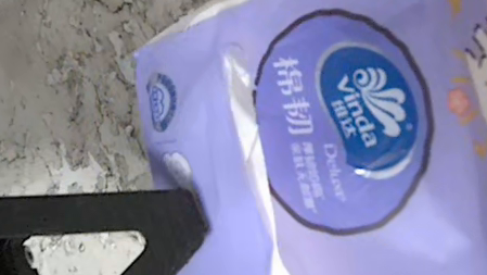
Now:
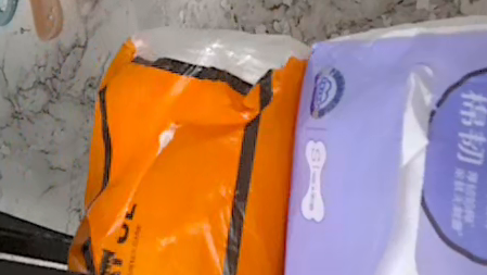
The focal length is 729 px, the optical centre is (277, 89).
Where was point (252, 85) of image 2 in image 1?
moved
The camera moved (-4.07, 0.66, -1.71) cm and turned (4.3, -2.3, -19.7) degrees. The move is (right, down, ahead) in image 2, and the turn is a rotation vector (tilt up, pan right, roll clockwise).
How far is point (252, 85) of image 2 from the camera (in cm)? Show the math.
Same point in image 1: it moved, so can't triangulate
Depth ≈ 21.8 cm
